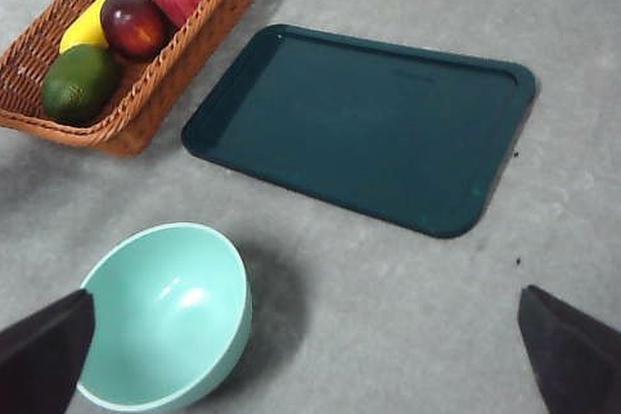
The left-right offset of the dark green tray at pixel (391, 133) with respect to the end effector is 6.7 centimetres to the right.
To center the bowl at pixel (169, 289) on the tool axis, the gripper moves 9.7 centimetres to the left and 15.6 centimetres down.
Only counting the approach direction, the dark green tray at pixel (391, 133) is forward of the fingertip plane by 32.6 centimetres.
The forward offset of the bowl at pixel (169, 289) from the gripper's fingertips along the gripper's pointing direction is 24.5 centimetres.
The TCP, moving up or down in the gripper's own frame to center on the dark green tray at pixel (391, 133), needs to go 6.7 centimetres down.
